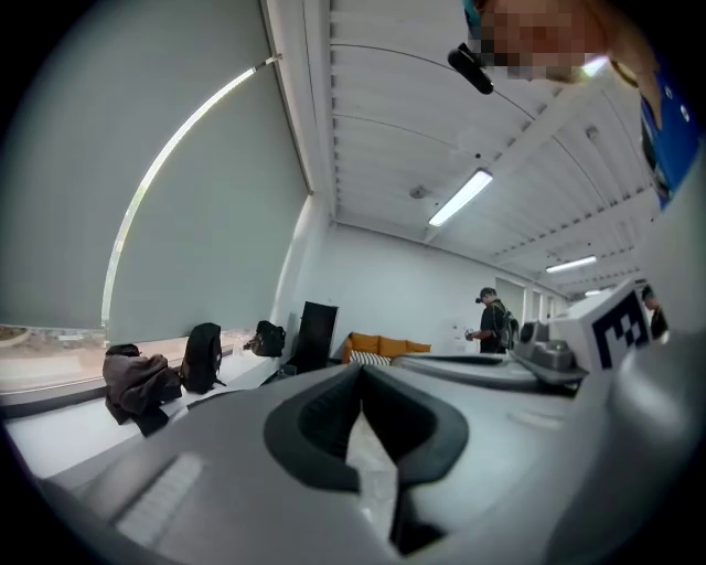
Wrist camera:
* **distance camera to pixel x=242, y=223:** 1.05 m
* **measured depth of pixel x=306, y=309:** 1.92 m
* **nearer item, pixel x=421, y=316 vs pixel x=258, y=266:** Pixel x=258, y=266
* **pixel x=388, y=256 distance from pixel x=371, y=319:** 1.32 m
